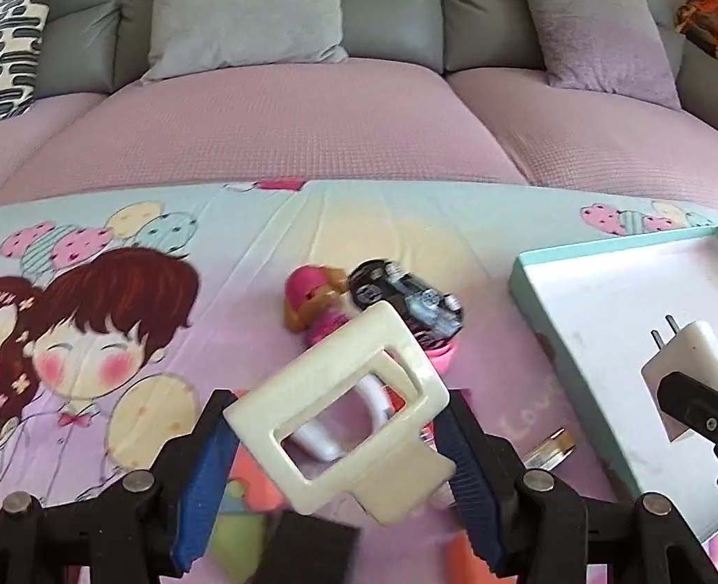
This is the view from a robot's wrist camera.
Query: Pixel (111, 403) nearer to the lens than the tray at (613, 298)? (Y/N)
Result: Y
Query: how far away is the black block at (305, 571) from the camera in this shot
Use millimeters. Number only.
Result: 151
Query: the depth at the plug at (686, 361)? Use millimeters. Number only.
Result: 147
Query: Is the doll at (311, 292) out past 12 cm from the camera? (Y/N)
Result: Y
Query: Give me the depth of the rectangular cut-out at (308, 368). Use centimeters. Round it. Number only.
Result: 10
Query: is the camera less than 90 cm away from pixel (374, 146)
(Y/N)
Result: Y
